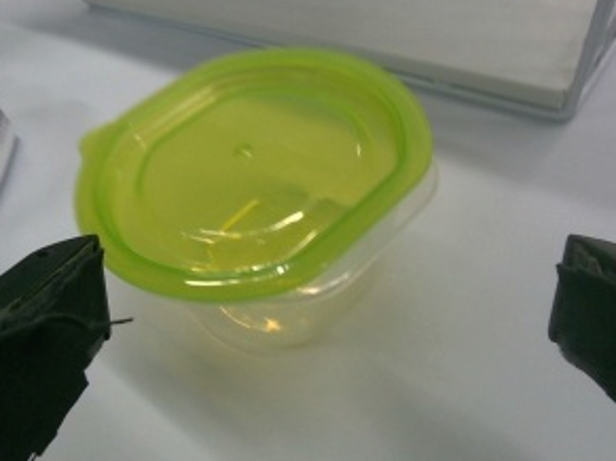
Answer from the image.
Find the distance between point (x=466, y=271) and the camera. 17.0 cm.
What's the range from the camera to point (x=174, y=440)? 15.0 cm.
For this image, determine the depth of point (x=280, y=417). 14.9 cm.
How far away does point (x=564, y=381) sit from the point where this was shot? 14.1 cm.
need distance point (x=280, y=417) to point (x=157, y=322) 6.3 cm.
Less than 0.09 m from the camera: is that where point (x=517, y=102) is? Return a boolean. False
